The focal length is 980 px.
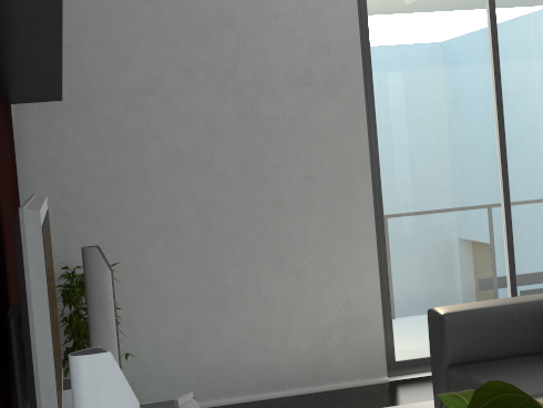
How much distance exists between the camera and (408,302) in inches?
263

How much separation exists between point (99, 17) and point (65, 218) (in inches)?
49.8

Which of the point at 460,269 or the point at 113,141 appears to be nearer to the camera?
the point at 113,141

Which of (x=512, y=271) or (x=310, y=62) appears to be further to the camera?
(x=512, y=271)

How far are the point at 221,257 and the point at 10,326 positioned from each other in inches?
114

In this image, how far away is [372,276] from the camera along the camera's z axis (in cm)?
651

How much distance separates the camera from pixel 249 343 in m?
6.35

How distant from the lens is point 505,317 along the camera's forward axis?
5.29m

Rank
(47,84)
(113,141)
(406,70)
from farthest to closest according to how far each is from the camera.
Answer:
1. (406,70)
2. (113,141)
3. (47,84)

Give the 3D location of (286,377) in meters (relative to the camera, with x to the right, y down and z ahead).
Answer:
(0.10, 1.12, 6.41)

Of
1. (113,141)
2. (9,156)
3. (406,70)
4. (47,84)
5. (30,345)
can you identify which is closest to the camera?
(30,345)

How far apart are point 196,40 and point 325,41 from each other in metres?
0.84

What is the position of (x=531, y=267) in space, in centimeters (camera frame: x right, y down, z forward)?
(182, 45, 689)

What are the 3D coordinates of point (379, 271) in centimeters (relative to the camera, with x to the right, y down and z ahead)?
(73, 45, 662)

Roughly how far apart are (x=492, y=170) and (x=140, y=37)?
256cm

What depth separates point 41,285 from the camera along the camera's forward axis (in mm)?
2975

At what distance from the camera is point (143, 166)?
20.2 feet

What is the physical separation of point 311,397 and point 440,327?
54.2 inches

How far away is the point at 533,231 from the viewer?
6.88m

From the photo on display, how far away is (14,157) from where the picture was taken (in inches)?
232

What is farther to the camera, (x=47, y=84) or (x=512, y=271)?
(x=512, y=271)

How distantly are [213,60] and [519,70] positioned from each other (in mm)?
2173

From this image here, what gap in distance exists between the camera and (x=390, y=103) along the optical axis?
660cm
